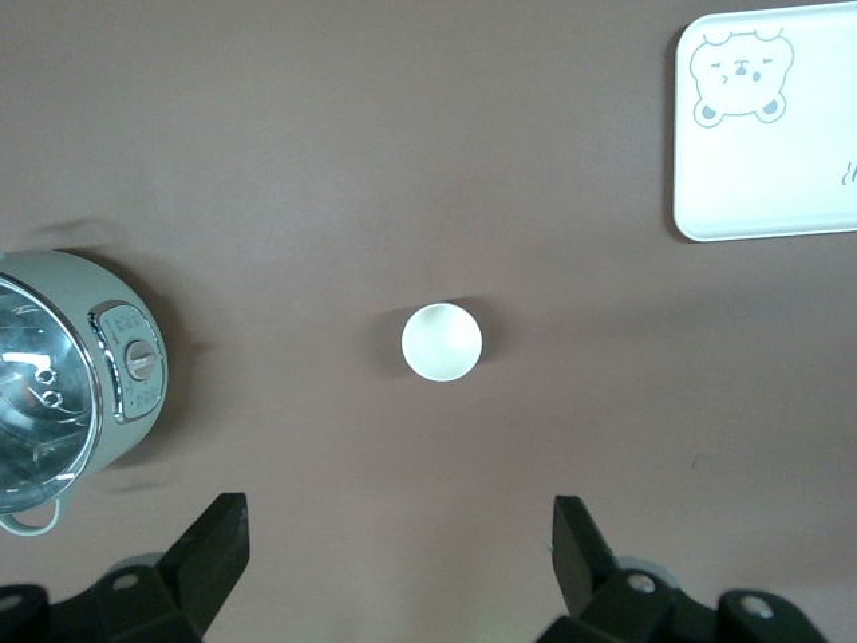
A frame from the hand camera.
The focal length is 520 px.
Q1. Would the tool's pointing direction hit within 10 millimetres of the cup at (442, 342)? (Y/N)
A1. N

